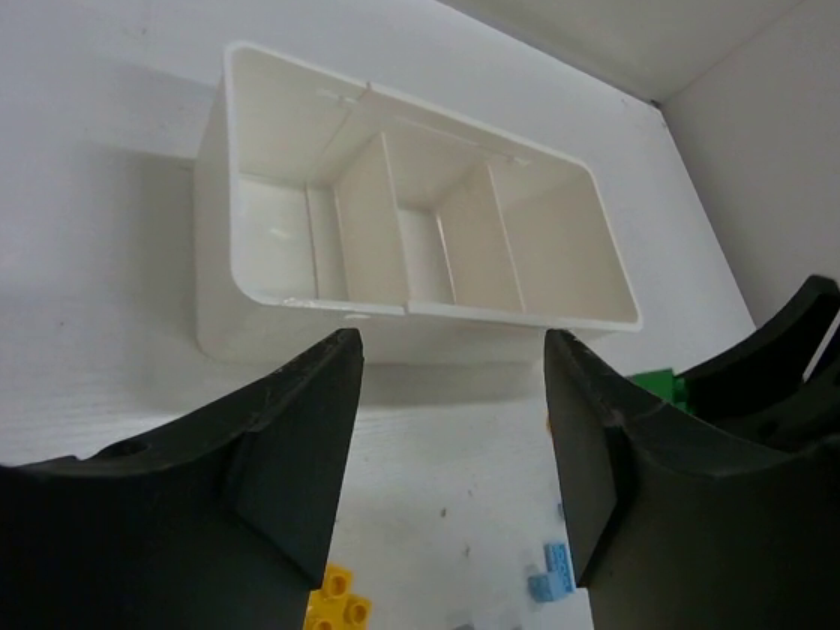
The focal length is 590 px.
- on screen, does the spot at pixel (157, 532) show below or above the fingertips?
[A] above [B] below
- [B]
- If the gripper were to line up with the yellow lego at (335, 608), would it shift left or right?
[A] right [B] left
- [B]
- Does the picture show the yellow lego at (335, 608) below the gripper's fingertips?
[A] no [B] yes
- [B]
